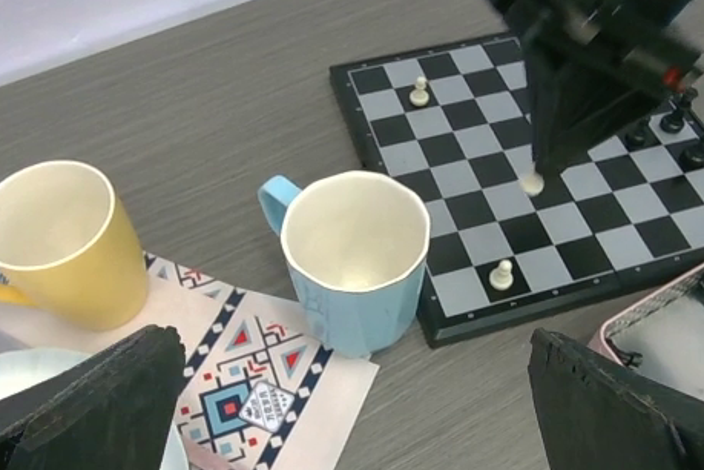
**Question:** Suppose the off-white pawn at pixel (500, 277) was accidentally set down in the yellow cup at pixel (54, 228)'s spot. To return it, should it go right or left in this view?
**Answer:** Right.

**Question:** Would turning the camera left swing it away from or toward the yellow cup at pixel (54, 228)?
**Answer:** Toward.

**Question:** If you stood behind the lens, would the blue cup at pixel (355, 231) be on your right compared to the off-white pawn at pixel (500, 277)?
**Answer:** No.

